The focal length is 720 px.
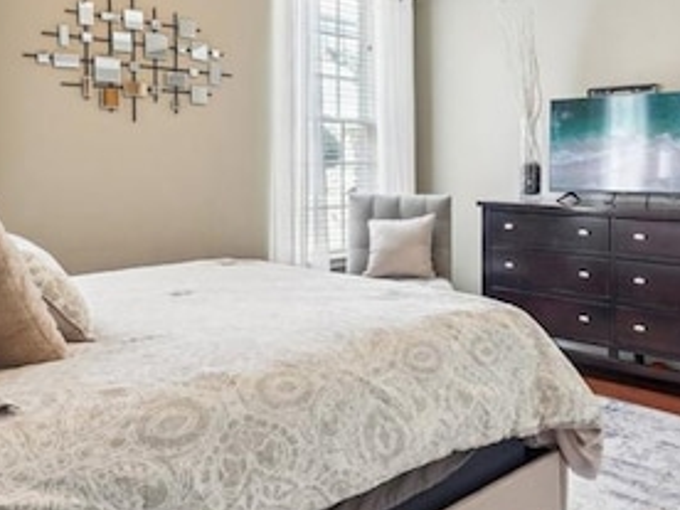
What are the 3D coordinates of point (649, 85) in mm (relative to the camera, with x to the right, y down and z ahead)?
(1789, -978, 3866)

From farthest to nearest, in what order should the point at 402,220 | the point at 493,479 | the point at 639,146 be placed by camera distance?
the point at 402,220 > the point at 639,146 > the point at 493,479

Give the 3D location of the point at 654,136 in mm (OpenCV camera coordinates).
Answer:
(1713, -641, 3673)

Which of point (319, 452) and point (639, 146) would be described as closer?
point (319, 452)

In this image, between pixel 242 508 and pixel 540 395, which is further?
pixel 540 395

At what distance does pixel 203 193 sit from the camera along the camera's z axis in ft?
13.6

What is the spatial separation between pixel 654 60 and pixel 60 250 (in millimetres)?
3328

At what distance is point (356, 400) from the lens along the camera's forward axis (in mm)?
1664

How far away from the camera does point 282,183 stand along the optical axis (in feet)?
14.3

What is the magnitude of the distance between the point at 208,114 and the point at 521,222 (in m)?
1.90

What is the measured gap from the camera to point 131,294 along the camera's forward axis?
2.60m

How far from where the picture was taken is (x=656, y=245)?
11.4ft

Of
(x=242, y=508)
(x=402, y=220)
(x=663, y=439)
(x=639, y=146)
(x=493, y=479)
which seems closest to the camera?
(x=242, y=508)

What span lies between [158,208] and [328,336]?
7.82 feet

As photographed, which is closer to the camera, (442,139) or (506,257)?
(506,257)

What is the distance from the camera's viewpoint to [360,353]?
69.1 inches

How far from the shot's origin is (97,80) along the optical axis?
3.63 m

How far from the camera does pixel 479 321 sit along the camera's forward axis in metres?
2.02

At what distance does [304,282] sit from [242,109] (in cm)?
187

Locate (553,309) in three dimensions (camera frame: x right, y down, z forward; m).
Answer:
(1.21, 0.30, 3.99)

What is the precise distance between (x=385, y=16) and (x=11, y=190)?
2.71m

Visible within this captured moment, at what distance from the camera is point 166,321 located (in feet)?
6.94

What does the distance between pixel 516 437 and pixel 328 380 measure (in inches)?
28.5
